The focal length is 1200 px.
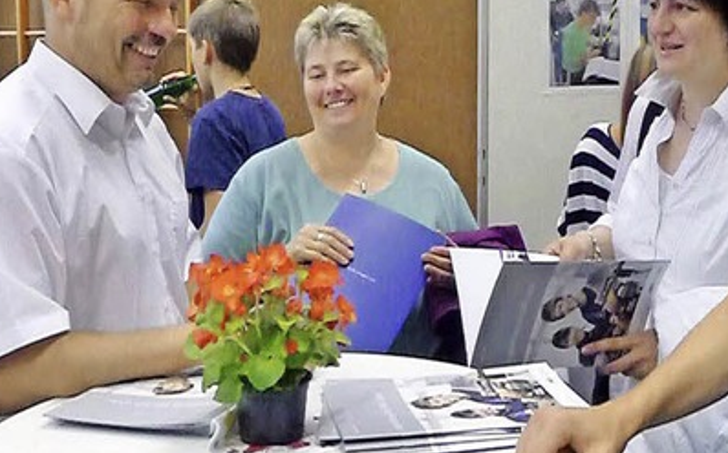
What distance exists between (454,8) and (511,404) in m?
4.15

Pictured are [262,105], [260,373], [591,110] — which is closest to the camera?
[260,373]

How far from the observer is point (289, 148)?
2.63 metres

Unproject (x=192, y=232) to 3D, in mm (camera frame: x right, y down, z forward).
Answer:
(-313, 12, 2182)

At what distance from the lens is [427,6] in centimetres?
551

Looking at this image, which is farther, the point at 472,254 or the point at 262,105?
the point at 262,105

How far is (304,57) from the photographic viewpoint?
8.98 ft

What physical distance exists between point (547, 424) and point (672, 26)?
97 cm

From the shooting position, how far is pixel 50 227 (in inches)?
65.3

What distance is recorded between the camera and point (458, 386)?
1.60 metres

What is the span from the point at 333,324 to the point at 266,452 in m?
0.17

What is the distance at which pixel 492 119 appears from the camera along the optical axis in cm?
435

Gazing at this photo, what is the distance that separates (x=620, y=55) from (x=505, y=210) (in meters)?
0.78

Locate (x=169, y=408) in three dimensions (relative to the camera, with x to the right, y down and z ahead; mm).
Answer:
(-247, 231, 1513)

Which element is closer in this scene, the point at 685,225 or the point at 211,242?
the point at 685,225

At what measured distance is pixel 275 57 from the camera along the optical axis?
589cm

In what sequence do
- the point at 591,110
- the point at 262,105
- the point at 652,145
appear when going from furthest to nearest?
the point at 591,110 → the point at 262,105 → the point at 652,145

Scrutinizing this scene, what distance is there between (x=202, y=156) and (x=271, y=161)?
0.99 meters

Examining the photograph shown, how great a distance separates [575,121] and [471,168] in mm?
973

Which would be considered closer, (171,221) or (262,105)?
(171,221)

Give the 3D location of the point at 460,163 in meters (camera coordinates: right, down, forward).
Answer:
(0.44, -0.29, 5.50)

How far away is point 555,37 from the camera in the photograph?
4.46 m

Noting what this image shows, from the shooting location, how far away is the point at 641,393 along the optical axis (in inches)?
54.1
